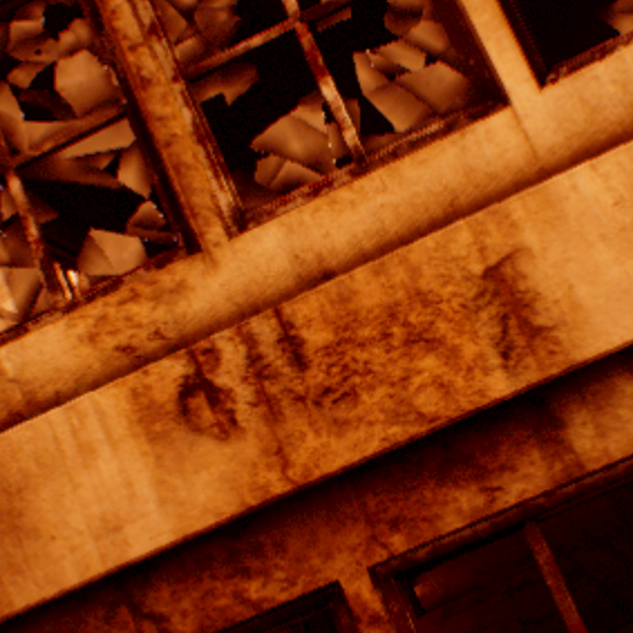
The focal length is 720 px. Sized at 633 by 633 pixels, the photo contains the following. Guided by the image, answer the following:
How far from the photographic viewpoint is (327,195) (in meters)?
2.98

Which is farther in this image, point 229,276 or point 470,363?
point 229,276

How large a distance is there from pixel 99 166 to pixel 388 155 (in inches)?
156

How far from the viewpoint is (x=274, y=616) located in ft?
9.03

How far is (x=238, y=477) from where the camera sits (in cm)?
271

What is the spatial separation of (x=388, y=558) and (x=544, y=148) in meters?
1.71

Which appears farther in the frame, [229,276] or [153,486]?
[229,276]

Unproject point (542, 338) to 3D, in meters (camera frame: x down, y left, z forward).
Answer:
(0.09, -0.84, 2.58)

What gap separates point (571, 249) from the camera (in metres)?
2.62

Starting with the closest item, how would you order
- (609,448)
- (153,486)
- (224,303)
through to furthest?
(609,448), (153,486), (224,303)

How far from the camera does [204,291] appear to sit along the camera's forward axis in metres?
3.01

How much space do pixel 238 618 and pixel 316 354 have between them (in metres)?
1.08

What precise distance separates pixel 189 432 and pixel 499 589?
9.75 m

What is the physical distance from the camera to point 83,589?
9.42ft

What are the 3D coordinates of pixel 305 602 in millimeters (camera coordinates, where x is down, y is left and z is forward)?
(1141, 40, 2741)

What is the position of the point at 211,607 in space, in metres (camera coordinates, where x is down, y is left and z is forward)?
(1.15, 0.41, 2.75)

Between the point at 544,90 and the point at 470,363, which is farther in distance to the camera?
the point at 544,90

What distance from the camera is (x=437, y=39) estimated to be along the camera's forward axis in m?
6.53

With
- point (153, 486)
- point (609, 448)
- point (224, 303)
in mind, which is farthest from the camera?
point (224, 303)

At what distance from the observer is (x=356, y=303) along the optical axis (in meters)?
2.75

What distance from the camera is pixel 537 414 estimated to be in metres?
2.65

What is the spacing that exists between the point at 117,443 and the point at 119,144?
390cm

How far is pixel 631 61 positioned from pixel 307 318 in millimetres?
1621
